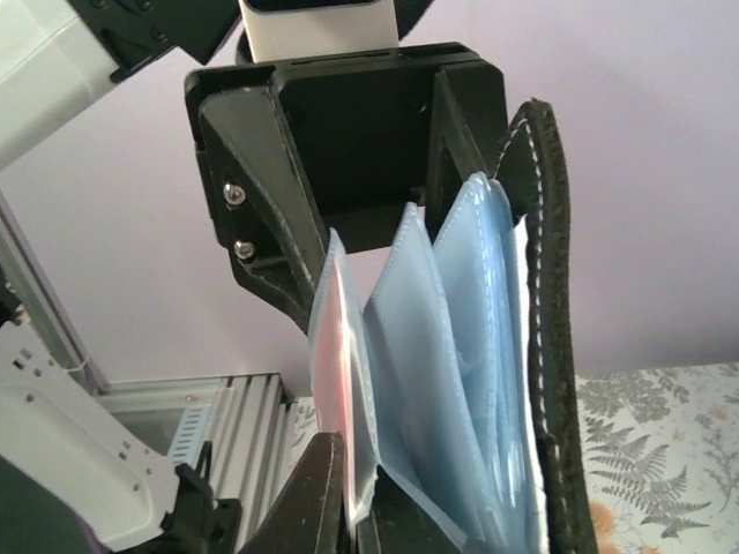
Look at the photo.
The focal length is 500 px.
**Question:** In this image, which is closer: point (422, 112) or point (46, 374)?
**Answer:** Point (422, 112) is nearer.

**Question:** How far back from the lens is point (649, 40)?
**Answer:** Estimated at 0.50m.

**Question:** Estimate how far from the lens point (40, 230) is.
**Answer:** Close to 0.61m.

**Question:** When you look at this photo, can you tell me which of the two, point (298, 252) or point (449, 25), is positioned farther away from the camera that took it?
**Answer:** Point (449, 25), by depth.

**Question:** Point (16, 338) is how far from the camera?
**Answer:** The depth is 0.31m.

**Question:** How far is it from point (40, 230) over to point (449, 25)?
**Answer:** Somewhere around 0.55m.

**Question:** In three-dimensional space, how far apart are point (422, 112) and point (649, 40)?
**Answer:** They're about 0.46m apart.

